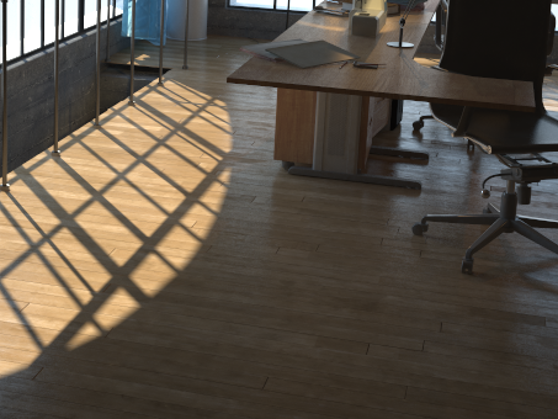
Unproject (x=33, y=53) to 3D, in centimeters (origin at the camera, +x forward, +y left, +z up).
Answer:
(627, 144, 91)

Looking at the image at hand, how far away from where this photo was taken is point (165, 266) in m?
3.89

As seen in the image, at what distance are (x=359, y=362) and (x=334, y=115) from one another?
1822mm

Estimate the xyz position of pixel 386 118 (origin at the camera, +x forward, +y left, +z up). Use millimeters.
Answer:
(5758, -563, 479)

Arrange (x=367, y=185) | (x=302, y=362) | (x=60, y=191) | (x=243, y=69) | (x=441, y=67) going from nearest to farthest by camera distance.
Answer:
(x=302, y=362), (x=243, y=69), (x=441, y=67), (x=60, y=191), (x=367, y=185)

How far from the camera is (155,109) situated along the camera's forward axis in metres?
6.05

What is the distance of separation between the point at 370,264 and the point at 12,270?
128 centimetres

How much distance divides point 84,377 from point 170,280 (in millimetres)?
743

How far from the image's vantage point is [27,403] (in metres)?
2.94

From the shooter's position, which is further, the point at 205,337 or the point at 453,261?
the point at 453,261

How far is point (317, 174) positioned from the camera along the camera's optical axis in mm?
4994

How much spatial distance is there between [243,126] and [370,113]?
980 millimetres

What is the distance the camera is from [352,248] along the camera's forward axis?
4.18 meters

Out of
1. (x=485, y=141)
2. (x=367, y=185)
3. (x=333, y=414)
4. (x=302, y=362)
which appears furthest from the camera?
(x=367, y=185)

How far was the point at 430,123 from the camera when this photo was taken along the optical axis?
6072 mm

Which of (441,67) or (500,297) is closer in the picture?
(500,297)

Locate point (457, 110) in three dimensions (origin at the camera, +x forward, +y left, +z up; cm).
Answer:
(427, -69, 39)

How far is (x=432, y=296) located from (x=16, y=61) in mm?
3224

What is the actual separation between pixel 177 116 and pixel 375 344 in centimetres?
279

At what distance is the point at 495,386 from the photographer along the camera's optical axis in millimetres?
3216

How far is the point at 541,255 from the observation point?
4.23m

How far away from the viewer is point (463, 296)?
3.81 m

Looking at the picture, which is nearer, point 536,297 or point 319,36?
point 536,297
